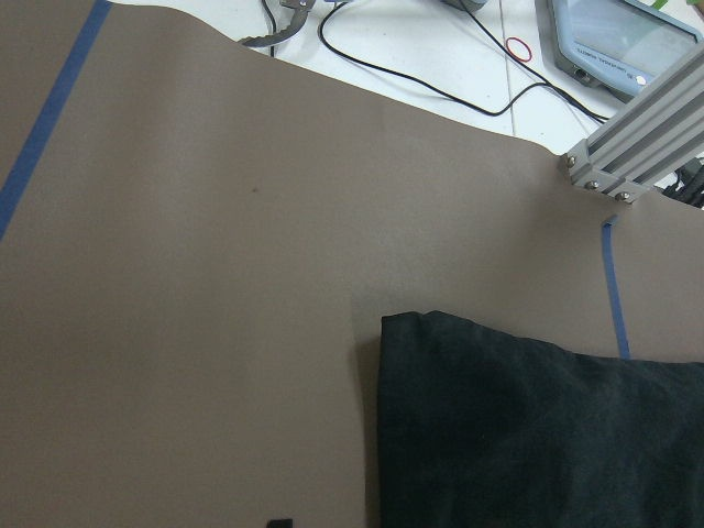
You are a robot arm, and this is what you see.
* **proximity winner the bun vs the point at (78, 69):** Bun not visible.
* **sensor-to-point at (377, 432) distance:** 10.8 inches.
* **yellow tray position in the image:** Not in view.
